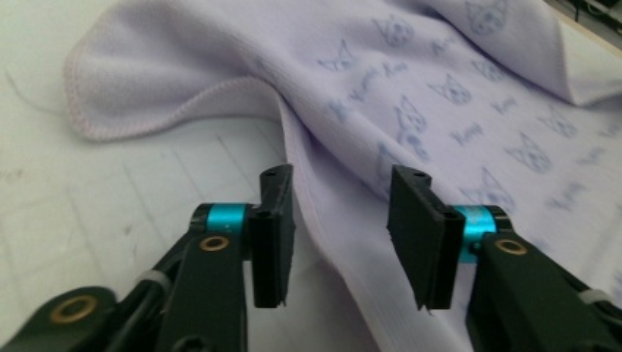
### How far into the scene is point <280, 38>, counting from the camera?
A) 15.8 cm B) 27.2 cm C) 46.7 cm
A

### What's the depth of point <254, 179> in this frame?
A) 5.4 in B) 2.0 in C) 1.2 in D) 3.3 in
A

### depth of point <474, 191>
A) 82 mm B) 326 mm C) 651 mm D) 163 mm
D

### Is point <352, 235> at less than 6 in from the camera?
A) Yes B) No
A

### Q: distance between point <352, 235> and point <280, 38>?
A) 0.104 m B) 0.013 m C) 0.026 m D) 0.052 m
A

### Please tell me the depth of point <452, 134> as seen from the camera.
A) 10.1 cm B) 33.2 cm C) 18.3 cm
C

